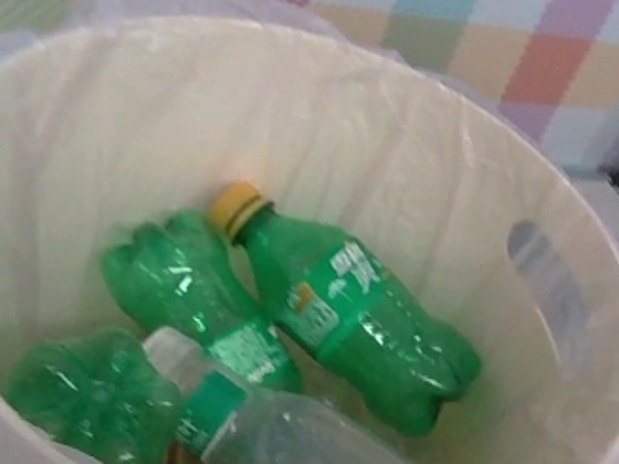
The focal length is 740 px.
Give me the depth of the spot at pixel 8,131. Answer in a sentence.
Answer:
I'd estimate 29.6 cm.
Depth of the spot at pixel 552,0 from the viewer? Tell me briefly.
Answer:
Around 77.4 cm.
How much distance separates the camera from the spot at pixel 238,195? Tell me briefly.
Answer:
About 40.0 cm.
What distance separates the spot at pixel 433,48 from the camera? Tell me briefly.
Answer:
77.4 cm or so.
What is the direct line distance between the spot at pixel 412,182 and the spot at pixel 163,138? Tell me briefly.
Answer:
Around 12.7 cm, point to point.
